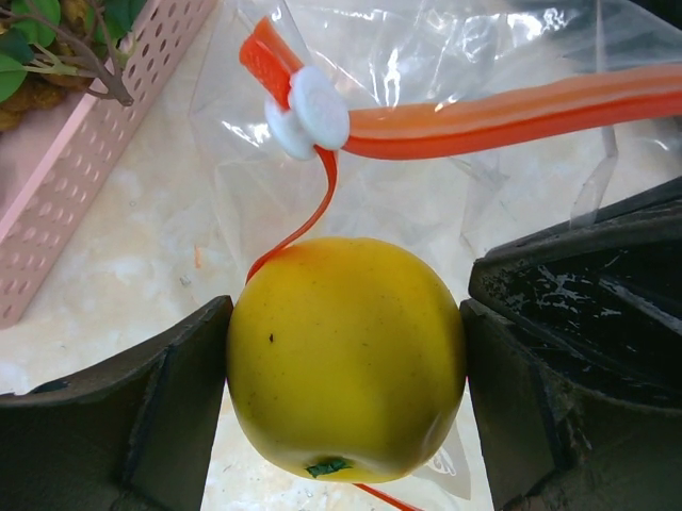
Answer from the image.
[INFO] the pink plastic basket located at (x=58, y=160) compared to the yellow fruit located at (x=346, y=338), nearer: The yellow fruit
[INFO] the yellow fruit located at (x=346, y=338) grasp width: 68 millimeters
